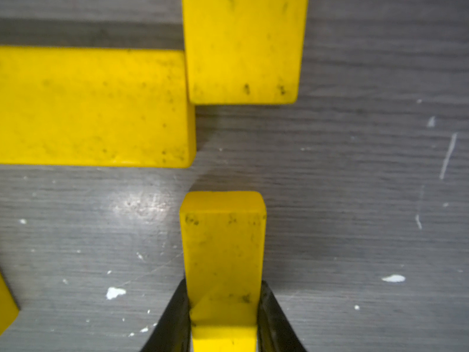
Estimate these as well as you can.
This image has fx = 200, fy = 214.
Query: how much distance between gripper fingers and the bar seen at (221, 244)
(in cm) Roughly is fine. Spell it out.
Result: Four centimetres
